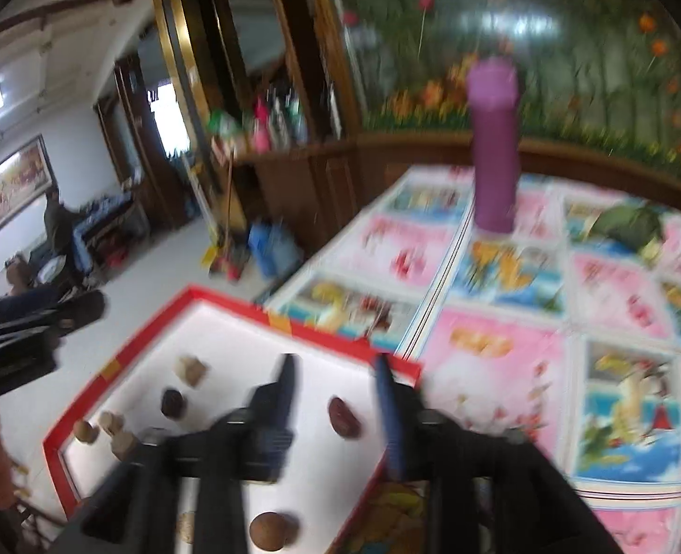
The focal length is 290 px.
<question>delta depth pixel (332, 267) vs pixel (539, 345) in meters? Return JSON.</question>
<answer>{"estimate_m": 0.141}</answer>
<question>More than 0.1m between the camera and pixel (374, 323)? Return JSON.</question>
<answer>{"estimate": true}</answer>
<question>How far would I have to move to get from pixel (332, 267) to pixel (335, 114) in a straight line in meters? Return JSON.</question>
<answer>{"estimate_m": 1.336}</answer>
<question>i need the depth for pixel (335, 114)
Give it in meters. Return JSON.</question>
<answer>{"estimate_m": 1.365}</answer>
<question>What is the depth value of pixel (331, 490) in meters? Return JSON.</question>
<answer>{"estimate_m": 0.140}</answer>
